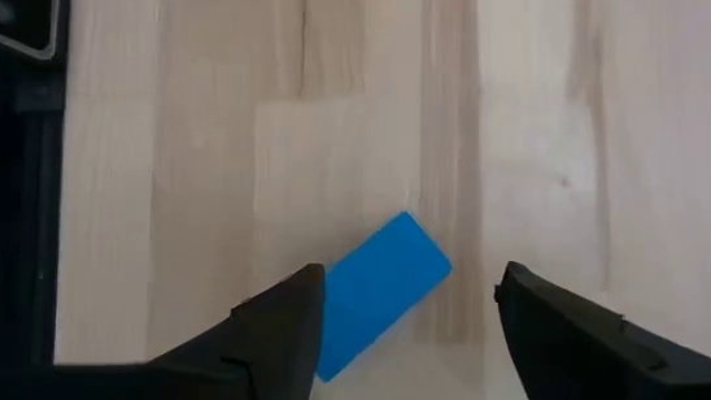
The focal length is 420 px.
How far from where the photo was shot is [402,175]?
0.167 metres

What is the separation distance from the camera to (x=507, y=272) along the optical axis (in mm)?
99

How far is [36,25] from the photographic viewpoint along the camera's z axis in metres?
0.181

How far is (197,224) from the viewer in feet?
0.589

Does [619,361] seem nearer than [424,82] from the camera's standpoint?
Yes

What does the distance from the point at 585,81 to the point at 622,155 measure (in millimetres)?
32

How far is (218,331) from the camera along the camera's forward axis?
0.068m

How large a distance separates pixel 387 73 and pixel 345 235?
0.068m

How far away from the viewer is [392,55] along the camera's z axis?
17.2 cm

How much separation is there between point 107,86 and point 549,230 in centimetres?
19.7

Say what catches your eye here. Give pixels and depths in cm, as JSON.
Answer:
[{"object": "loose blue block", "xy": [375, 292], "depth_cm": 15.3}]

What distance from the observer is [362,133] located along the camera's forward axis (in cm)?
17.2

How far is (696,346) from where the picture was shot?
0.145 m

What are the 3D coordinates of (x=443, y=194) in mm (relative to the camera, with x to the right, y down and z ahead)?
(35, -2, 164)

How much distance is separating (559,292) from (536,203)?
0.267ft

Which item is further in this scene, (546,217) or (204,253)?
(204,253)

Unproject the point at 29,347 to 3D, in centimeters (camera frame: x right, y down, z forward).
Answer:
(-14.1, 6.4, 18.7)

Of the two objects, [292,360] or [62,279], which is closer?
[292,360]
